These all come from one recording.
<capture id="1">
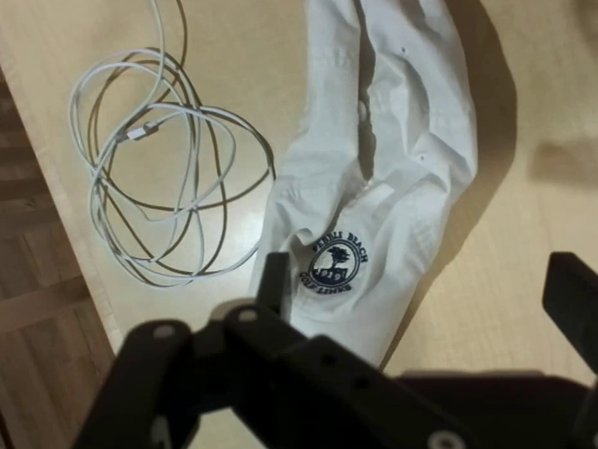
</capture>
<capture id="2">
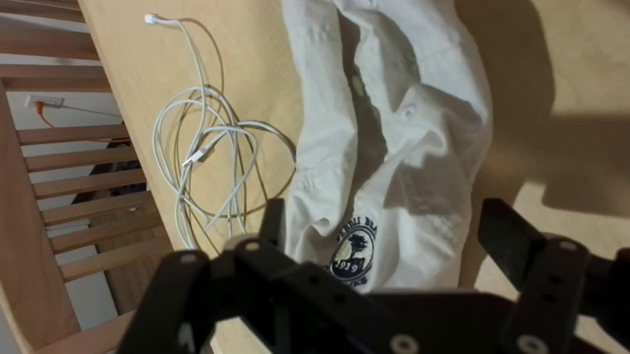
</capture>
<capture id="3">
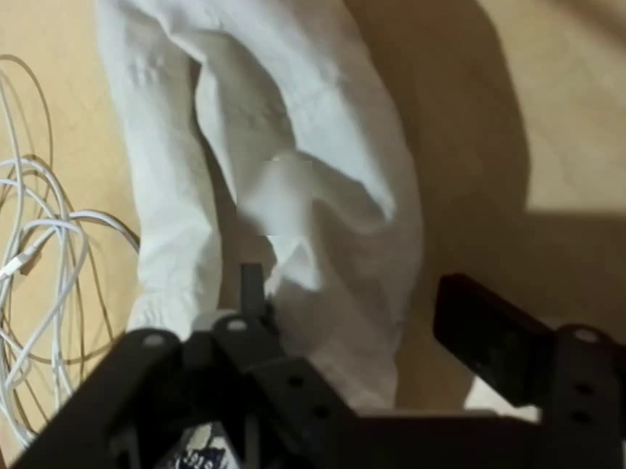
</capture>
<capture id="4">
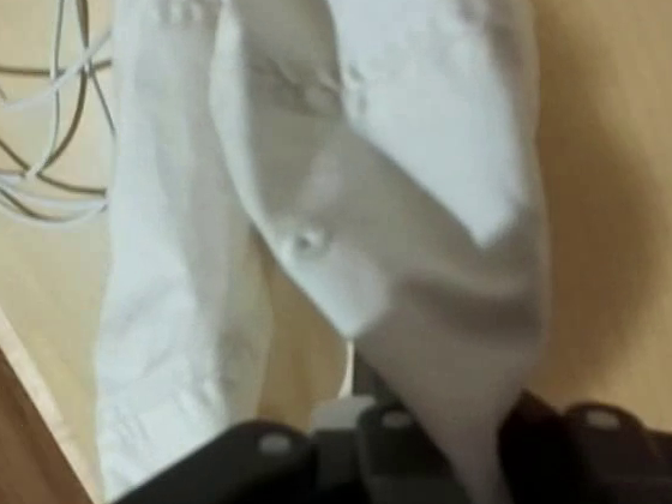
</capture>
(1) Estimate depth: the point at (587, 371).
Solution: 33 centimetres
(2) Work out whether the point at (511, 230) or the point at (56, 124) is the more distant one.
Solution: the point at (56, 124)
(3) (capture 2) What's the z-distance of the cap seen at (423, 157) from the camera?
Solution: 16 centimetres
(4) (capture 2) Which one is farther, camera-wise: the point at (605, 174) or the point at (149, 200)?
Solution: the point at (149, 200)
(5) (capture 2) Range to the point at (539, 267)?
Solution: 10 centimetres
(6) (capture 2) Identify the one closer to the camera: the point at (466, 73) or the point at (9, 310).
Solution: the point at (466, 73)
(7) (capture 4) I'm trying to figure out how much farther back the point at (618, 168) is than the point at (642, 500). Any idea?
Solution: 19 centimetres
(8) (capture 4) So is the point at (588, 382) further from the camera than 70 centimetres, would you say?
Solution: no
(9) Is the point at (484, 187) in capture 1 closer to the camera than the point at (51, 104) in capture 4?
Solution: yes
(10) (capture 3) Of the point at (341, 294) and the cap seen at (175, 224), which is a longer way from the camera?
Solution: the cap seen at (175, 224)
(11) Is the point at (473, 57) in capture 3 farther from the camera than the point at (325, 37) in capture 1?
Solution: no
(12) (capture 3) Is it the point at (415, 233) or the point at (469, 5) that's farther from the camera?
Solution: the point at (469, 5)
